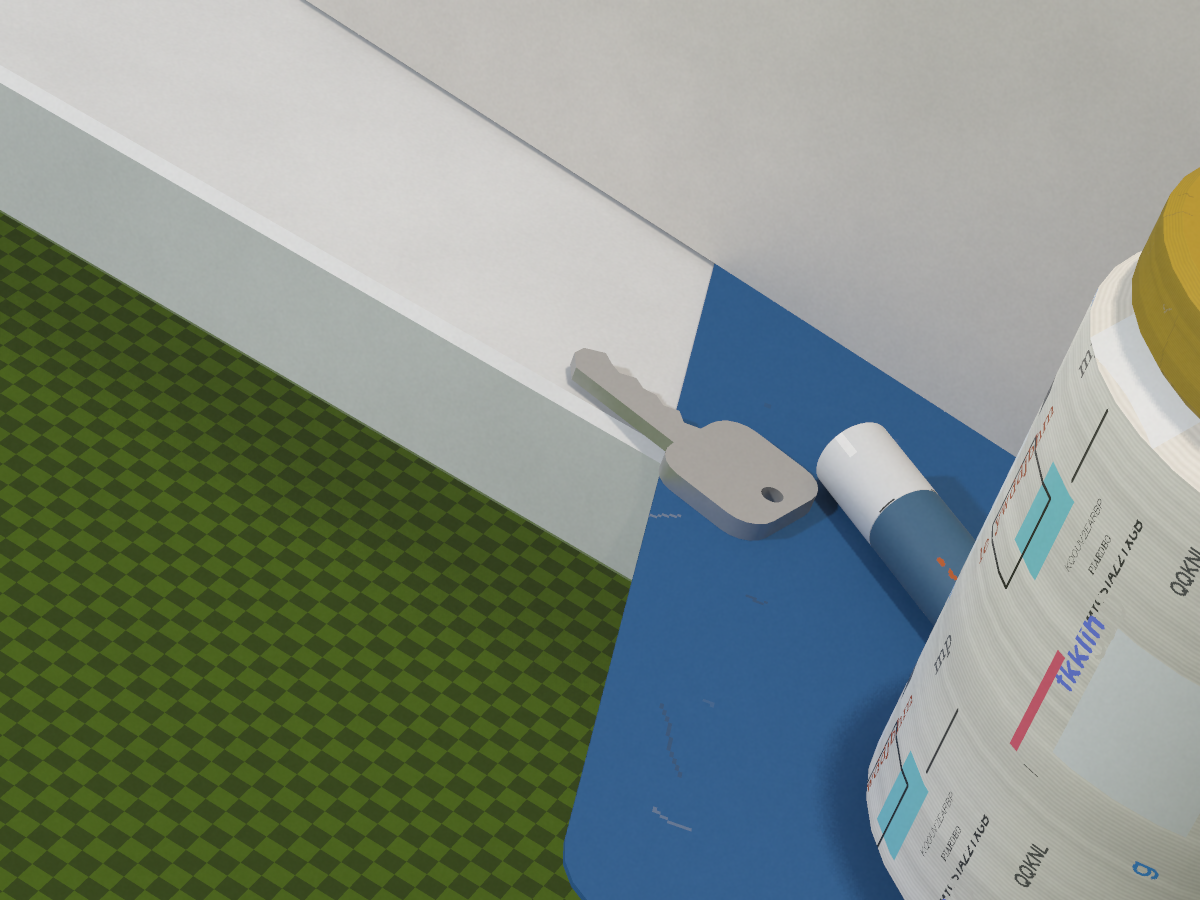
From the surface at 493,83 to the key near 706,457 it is one hundred five millimetres.
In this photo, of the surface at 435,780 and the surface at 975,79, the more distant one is the surface at 435,780.
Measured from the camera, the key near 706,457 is five hundred seventy-nine millimetres away.
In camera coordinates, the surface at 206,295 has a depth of six hundred fourteen millimetres.
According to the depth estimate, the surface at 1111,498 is four hundred fifty-seven millimetres from the camera.
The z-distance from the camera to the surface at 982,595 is four hundred eighty-seven millimetres.
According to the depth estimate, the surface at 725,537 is five hundred sixty-nine millimetres from the camera.
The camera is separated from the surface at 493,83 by six hundred forty-seven millimetres.
